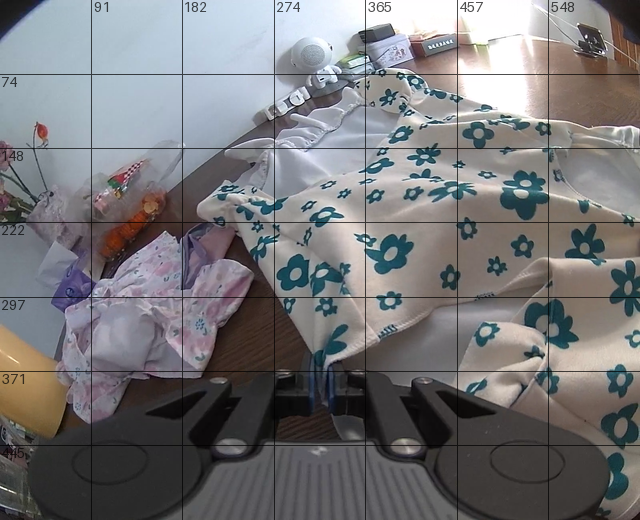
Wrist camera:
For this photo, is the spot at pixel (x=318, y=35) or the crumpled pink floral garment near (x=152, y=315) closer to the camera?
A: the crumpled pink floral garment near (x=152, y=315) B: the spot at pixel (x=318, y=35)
A
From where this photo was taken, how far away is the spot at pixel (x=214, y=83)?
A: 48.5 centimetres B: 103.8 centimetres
A
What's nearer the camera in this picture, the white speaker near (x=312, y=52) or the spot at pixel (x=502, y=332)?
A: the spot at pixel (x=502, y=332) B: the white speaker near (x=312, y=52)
A
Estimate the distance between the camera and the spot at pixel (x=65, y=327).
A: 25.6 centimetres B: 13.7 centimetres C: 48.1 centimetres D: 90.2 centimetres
A
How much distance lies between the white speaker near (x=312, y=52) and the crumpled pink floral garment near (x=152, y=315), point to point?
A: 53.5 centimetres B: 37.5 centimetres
A
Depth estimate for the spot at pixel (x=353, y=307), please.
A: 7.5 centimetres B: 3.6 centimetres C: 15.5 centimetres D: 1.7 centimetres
C
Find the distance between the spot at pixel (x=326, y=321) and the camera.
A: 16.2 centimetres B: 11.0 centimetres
A
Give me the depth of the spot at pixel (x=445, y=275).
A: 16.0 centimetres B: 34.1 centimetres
A
